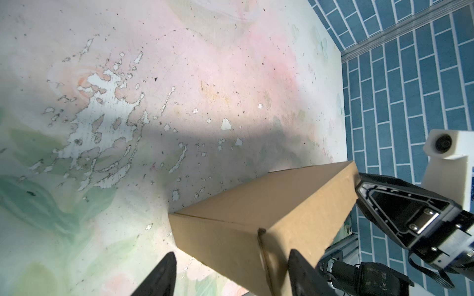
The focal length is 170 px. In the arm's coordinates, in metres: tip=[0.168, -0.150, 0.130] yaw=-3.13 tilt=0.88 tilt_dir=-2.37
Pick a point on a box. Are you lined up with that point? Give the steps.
Box: pixel (241, 230)
Going straight down, the gripper lands at: (154, 218)
Offset right in the image ≈ 0.011 m
Offset up in the image ≈ 0.011 m (measured parallel to the ground, though from here the point appears below the landing spot)
Image right, in the arm's axes = (cos(yaw), sin(yaw)) = (cos(-3.13), sin(-3.13)) = (-1.000, -0.012)
Image up, in the arm's axes = (-sin(yaw), cos(yaw)) = (0.012, -1.000)
Move = offset right × image right + offset up × image up = 0.011 × (-1.000, -0.012) + 0.011 × (0.012, -1.000) = (-0.011, -0.011) m
Goal = tip + move = (0.168, -0.150) + (-0.011, -0.011) = (0.157, -0.161) m
Length of the move = √((-0.011)² + (-0.011)²) = 0.016 m
Lined up (within 0.02 m)? 0.016 < 0.02, so yes
